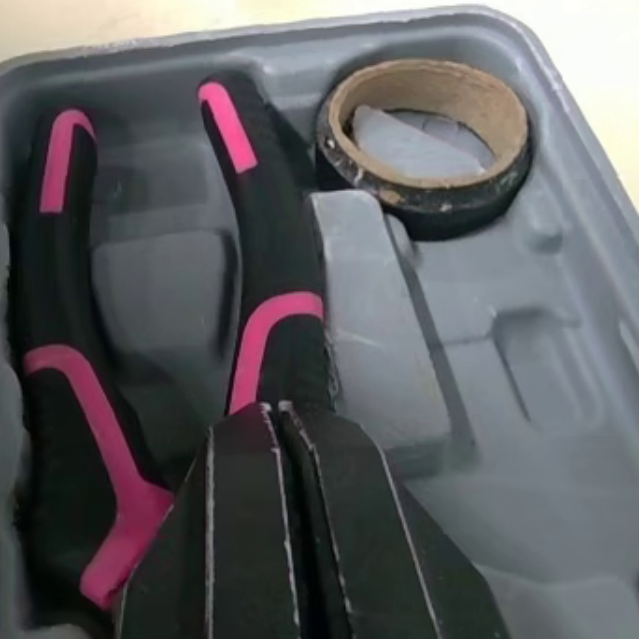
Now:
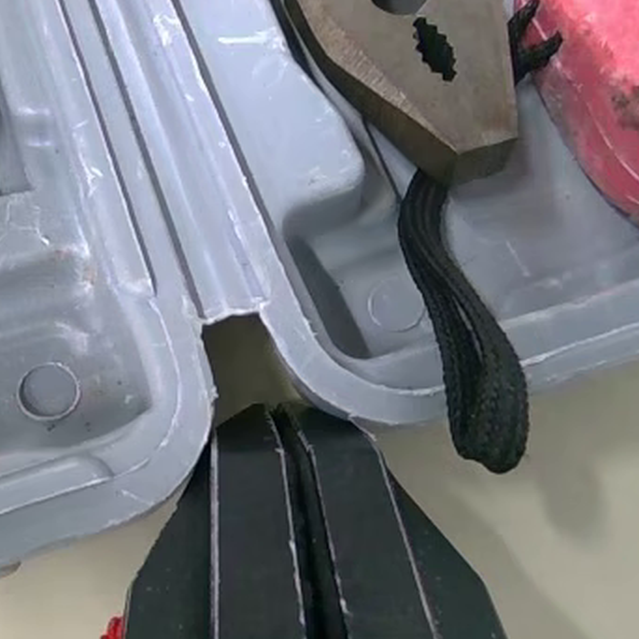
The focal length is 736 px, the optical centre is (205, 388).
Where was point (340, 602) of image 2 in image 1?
on the gripper
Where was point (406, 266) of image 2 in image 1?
out of view
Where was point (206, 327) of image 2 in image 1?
out of view
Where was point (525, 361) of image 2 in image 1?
out of view
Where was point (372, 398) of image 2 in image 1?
out of view
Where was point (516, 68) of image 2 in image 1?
out of view
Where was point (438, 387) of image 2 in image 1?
out of view
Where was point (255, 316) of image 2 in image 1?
out of view
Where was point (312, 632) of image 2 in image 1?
on the gripper
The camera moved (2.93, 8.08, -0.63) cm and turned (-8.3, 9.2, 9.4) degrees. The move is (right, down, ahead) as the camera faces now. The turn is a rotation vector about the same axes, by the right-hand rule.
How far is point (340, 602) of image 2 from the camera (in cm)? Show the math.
Match in image 1: it moves with the camera, so can't triangulate
Estimated depth ≈ 6.1 cm
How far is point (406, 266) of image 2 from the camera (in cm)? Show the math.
Match in image 1: out of view, so can't triangulate
Estimated depth ≈ 10.2 cm
